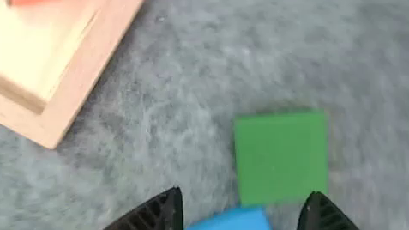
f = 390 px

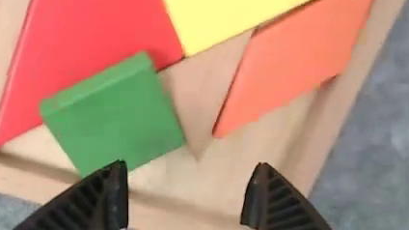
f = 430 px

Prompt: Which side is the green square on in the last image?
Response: left

